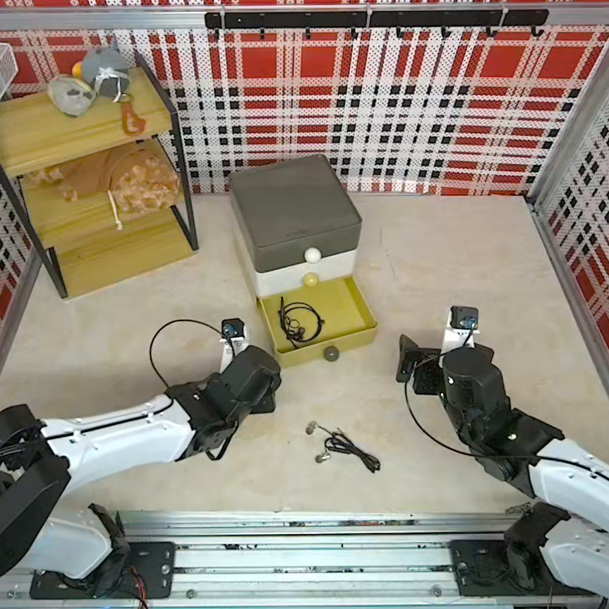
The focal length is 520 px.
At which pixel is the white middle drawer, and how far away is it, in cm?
(283, 276), 92.9 cm
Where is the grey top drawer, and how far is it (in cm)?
(293, 209), 92.6 cm
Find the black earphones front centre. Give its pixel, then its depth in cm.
(337, 442), 86.7 cm
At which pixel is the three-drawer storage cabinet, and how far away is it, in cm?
(300, 229), 89.4 cm
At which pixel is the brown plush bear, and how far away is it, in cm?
(143, 176), 90.4 cm
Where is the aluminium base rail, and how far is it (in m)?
(310, 579), 0.751 m
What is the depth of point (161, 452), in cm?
57.3
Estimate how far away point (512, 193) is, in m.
1.273
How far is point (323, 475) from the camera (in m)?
0.843
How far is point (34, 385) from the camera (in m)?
0.938
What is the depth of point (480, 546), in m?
0.763
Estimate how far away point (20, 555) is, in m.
0.464
